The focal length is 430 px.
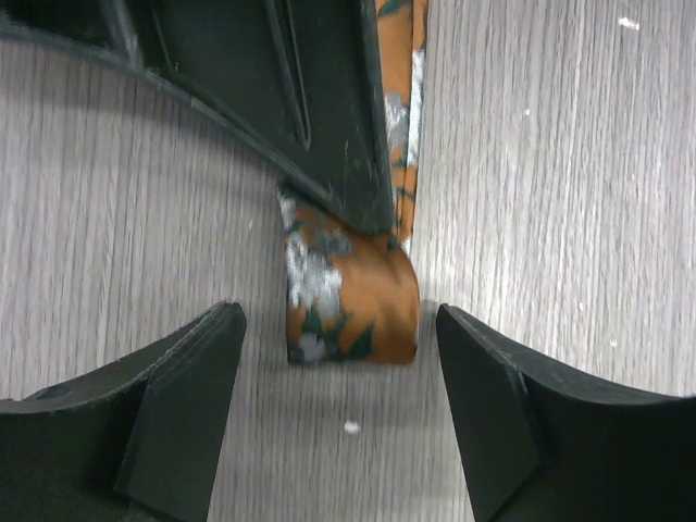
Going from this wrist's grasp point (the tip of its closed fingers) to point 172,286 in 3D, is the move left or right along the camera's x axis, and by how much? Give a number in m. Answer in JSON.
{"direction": "left", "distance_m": 0.060}

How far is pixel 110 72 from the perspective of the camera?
153 millimetres

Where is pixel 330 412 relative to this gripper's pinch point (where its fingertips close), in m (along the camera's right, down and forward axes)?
(-0.003, 0.035, 0.003)

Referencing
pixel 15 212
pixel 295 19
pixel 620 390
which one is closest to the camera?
pixel 620 390

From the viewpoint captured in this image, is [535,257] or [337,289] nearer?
[337,289]

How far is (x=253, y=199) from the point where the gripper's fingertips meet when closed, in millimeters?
52

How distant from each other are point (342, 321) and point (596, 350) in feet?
0.326

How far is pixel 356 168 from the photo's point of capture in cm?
12.1

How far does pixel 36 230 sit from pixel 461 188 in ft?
0.505

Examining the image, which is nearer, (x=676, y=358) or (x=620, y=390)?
(x=620, y=390)

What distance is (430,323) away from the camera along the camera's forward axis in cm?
15.6

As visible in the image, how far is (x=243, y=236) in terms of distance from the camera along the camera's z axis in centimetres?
15.3

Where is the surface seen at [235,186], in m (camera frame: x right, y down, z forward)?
(-0.041, -0.028, 0.153)

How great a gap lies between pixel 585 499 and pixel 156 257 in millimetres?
142

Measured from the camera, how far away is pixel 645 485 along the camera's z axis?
0.173 feet

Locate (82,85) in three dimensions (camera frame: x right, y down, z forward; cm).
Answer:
(-9.6, -6.4, 15.2)

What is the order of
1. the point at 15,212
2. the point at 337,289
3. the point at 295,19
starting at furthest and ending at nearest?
1. the point at 15,212
2. the point at 337,289
3. the point at 295,19

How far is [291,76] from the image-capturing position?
10.9 cm

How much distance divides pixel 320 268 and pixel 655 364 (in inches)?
5.22

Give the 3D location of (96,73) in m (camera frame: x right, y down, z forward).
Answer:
(-0.091, -0.069, 0.153)

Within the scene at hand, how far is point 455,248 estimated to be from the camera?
15.7 centimetres

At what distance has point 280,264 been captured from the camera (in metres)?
0.153

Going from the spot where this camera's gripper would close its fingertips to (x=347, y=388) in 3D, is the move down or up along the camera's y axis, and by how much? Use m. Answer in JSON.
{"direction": "down", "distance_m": 0.027}

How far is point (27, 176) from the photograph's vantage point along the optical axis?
15.1 cm

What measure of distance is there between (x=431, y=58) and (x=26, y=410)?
159 mm

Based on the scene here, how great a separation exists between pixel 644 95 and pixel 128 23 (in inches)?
6.98
